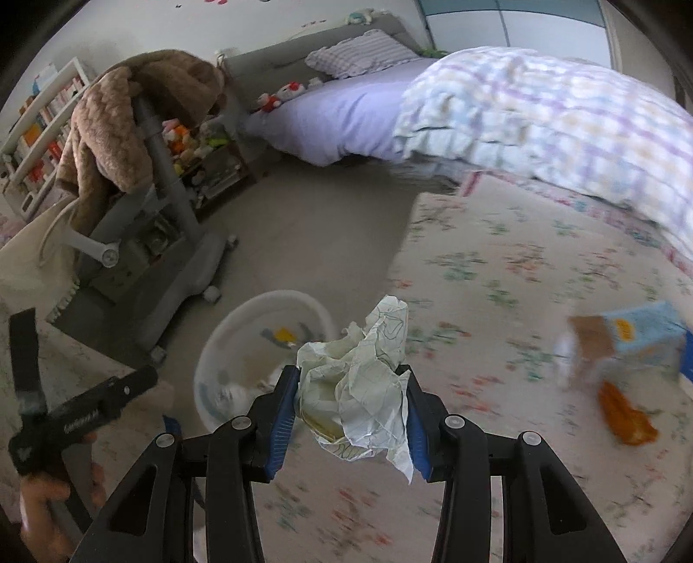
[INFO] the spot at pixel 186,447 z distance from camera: 7 centimeters
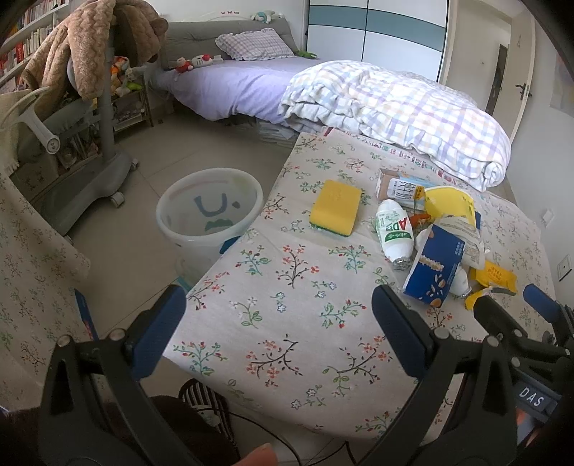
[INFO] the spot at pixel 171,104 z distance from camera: 147 centimeters
